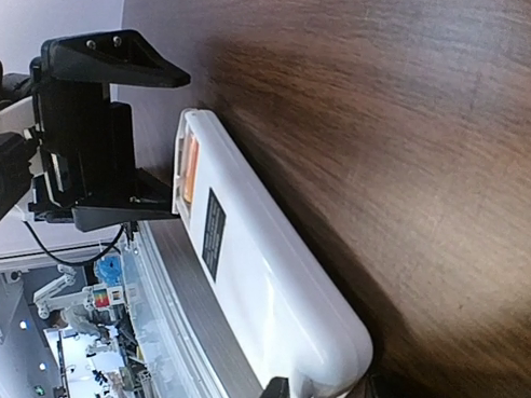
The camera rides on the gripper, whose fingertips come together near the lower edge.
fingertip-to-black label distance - 7.3 centimetres
